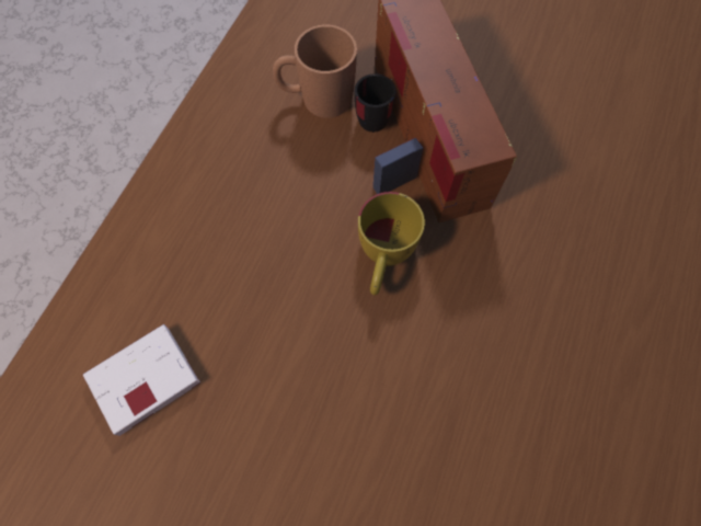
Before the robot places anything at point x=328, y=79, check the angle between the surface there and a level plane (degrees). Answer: 90 deg.
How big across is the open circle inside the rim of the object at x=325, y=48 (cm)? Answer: 6.6 cm.
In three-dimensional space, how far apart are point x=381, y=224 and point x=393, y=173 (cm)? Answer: 5.9 cm.
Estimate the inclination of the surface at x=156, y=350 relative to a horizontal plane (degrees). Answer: 0 deg.
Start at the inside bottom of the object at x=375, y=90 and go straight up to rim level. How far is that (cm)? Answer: 5.6 cm.
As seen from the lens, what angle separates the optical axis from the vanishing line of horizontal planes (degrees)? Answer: 68 deg.
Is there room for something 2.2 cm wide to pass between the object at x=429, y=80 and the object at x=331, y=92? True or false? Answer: True.
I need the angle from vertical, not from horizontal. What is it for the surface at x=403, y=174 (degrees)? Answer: 0 deg.
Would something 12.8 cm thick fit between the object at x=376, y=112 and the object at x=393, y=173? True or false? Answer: False.
